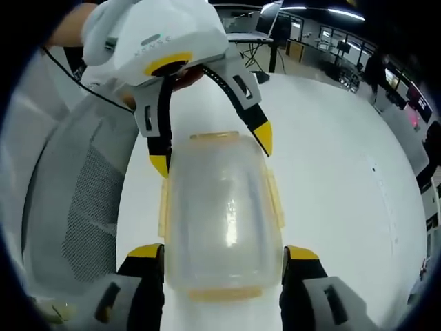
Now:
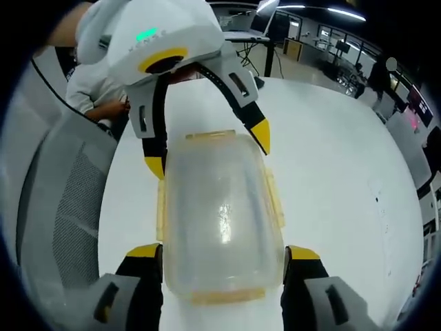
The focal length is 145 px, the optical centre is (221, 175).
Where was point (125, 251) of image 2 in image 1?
[152, 203]
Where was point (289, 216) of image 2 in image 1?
[298, 169]
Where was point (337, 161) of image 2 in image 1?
[334, 135]
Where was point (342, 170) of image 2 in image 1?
[339, 142]
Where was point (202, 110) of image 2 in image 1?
[220, 95]
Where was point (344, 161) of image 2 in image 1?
[341, 136]
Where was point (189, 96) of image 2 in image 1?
[207, 85]
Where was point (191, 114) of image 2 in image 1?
[210, 97]
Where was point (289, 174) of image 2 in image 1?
[294, 140]
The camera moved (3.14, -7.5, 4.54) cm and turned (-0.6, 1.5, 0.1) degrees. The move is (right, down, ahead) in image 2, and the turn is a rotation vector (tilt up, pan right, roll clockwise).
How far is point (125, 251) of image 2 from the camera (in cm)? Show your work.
Same point in image 1: (152, 203)
Lens distortion: too large to triangulate
Depth by eye: about 16.9 cm
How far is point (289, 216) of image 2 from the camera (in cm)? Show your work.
Same point in image 1: (298, 169)
Lens distortion: too large to triangulate
Depth by eye: about 19.3 cm
